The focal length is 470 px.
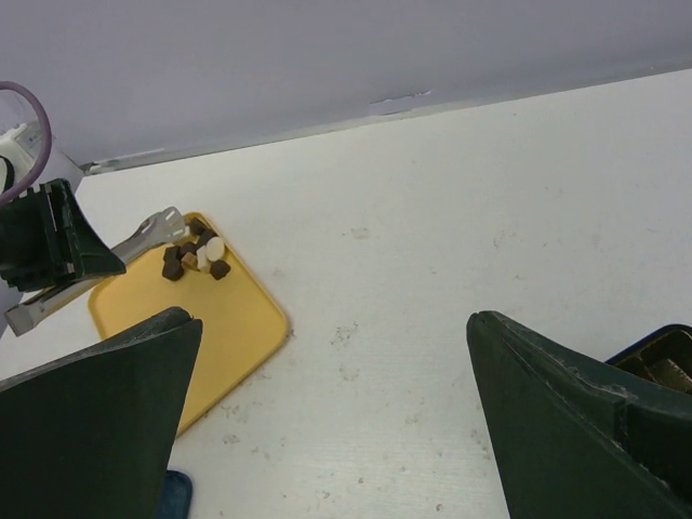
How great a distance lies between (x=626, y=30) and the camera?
1.983 ft

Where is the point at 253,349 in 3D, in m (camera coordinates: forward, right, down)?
(0.574, -0.113, 0.111)

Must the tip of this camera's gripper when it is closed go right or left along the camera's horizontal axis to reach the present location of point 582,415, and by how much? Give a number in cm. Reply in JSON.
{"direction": "right", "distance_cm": 4.7}

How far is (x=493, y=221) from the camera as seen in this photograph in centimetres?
56.8

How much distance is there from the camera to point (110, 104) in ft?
2.65

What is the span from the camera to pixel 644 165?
54.4 centimetres

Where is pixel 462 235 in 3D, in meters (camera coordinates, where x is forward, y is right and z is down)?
(0.572, 0.141, -0.030)

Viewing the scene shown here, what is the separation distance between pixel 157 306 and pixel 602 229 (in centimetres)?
58.1

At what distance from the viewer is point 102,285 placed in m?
0.72

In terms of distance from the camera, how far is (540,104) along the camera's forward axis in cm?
64.6

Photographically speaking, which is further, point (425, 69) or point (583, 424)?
point (425, 69)

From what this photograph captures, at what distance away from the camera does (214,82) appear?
2.448 ft

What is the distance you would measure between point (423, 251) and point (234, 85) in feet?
1.39

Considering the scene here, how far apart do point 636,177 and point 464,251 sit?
21.3 cm

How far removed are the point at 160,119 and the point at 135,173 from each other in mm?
115

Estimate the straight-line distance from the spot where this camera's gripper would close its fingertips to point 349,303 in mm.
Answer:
422

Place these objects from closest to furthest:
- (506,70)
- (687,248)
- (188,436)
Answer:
(687,248) < (188,436) < (506,70)

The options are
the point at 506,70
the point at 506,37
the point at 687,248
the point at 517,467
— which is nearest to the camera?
the point at 517,467

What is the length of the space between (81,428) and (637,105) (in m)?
0.70

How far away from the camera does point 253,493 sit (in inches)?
18.97

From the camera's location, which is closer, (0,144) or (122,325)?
(0,144)

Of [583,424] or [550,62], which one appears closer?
[583,424]

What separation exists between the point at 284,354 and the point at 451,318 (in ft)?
0.65

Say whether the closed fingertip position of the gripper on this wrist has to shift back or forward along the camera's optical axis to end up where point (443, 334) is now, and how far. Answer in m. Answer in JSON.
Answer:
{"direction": "forward", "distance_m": 0.361}

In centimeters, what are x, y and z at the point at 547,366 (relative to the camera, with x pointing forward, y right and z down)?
(9.7, 4.2, 2.2)

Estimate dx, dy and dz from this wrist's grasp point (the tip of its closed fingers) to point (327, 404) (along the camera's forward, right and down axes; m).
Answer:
(0.360, -0.016, 0.140)

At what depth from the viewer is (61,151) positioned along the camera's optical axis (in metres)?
0.93
